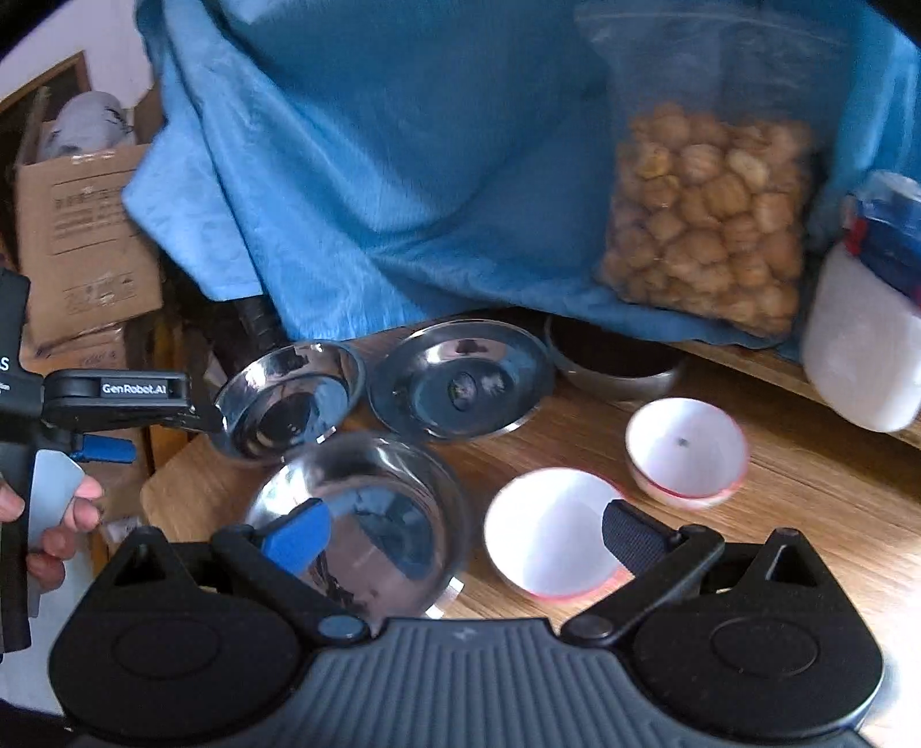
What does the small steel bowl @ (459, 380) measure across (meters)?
Around 0.172 m across.
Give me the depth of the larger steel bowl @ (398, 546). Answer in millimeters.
The camera is 286 mm from the larger steel bowl @ (398, 546).
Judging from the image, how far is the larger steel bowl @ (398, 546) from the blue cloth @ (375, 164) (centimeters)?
About 38.6 cm, straight-line.
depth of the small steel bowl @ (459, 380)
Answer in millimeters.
417 mm, roughly.
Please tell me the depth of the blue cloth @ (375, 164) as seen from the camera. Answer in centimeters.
Maybe 41.4 cm.
